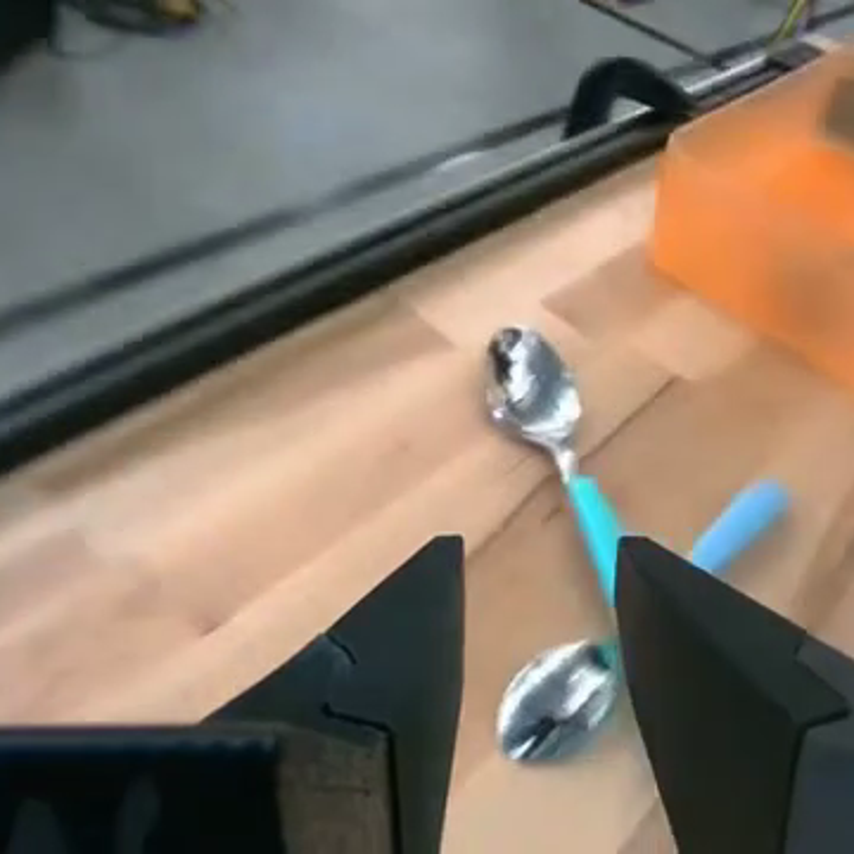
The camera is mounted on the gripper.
distance from fingertips to the spoon at (563,689) (cm) = 15
the pale blue handle at (594,508) from gripper fingertips (cm) = 18
